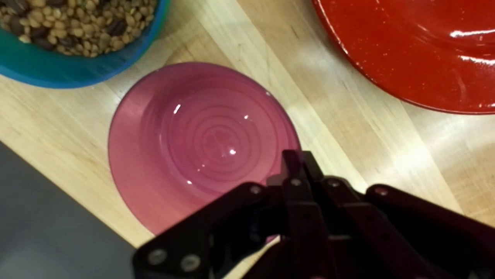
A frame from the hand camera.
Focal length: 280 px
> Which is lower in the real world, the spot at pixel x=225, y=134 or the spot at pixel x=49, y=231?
spot at pixel x=49, y=231
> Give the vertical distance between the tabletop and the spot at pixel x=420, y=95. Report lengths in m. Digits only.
0.021
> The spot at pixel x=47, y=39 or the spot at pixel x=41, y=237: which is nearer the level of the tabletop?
spot at pixel x=41, y=237
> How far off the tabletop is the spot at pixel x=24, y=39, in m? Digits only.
0.026
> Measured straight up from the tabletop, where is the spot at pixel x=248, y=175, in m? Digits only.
0.029
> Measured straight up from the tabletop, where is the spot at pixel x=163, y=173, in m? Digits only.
0.031
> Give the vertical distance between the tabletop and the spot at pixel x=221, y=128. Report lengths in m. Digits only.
0.023
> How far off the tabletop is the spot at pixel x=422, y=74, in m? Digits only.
0.018
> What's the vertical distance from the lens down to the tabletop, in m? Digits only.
0.193
